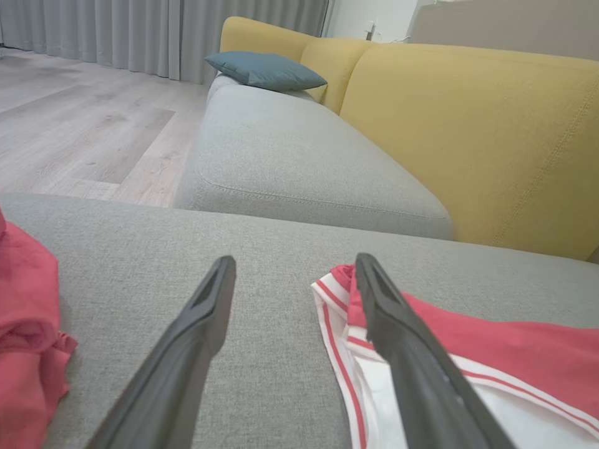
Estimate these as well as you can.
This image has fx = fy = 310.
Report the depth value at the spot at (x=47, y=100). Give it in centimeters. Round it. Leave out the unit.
169
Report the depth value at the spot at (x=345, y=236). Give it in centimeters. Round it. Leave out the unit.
37
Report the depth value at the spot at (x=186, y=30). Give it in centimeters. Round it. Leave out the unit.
303
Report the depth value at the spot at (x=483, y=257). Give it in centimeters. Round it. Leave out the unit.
41
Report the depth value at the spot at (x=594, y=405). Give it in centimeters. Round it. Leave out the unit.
18
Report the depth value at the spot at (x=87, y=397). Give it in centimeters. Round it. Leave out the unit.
14
